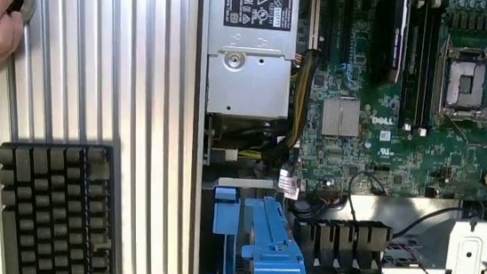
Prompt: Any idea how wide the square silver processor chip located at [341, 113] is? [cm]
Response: 4.3 cm

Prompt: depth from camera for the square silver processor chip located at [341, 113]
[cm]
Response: 41.6 cm

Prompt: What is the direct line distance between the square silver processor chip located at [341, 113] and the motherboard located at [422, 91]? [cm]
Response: 9.9 cm

